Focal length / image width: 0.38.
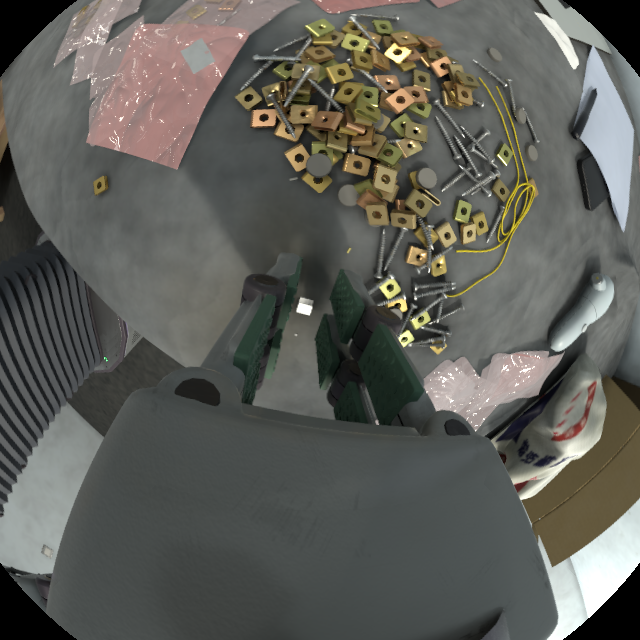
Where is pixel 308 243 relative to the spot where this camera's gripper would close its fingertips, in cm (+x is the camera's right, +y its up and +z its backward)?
(-0.2, 4.6, -2.0)

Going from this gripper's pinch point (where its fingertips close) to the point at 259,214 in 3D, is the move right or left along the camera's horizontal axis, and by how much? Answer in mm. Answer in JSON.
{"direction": "left", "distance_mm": 32}

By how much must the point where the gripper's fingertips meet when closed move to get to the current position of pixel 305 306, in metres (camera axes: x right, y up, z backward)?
(-0.004, 0.007, -0.036)

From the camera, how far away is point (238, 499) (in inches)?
0.90

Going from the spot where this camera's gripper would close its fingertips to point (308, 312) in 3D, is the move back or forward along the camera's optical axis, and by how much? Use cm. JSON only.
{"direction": "forward", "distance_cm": 3.8}

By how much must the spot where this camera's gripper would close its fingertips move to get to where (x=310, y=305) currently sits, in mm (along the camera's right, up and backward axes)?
(-1, 8, -40)

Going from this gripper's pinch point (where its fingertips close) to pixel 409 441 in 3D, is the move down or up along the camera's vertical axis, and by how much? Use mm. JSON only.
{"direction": "down", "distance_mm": 25}

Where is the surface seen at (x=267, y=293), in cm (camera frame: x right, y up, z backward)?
(-1.8, 0.9, -7.9)

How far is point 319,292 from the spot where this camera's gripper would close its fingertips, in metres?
0.040

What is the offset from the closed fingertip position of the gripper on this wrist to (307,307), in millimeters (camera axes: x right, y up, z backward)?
(-3, 6, -36)

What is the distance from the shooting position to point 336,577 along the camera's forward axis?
0.017 meters

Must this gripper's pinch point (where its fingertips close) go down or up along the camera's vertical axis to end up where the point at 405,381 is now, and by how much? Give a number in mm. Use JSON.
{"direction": "down", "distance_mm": 20}

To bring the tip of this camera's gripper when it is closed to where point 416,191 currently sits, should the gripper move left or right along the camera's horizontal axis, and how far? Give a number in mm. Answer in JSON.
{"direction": "right", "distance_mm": 63}

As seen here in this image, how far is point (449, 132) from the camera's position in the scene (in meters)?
0.112

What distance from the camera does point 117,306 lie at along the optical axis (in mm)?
161

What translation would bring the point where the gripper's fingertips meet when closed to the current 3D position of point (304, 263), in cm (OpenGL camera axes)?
(-0.4, 3.5, -2.6)

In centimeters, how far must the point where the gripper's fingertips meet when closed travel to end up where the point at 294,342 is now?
6.0
